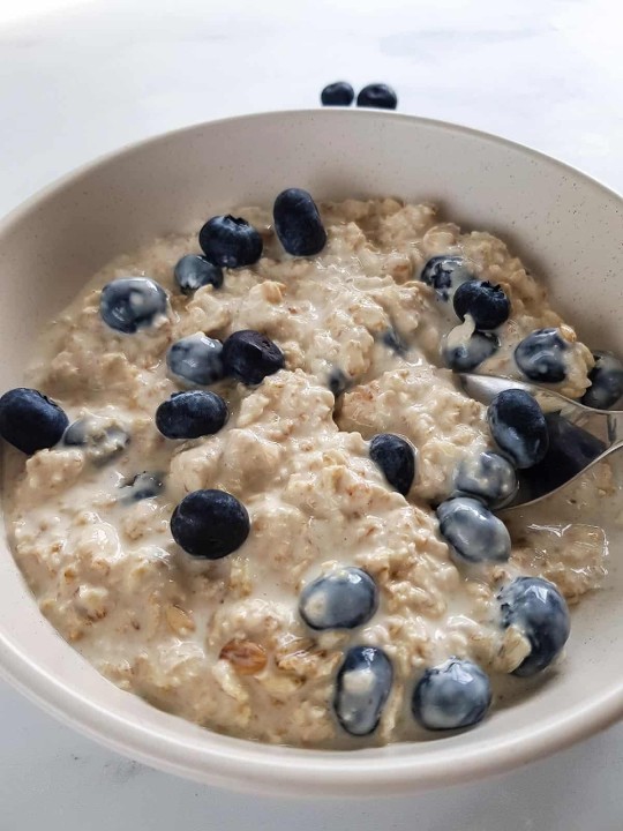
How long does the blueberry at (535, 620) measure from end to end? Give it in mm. 16 mm
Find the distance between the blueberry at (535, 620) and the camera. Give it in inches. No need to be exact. 9 in
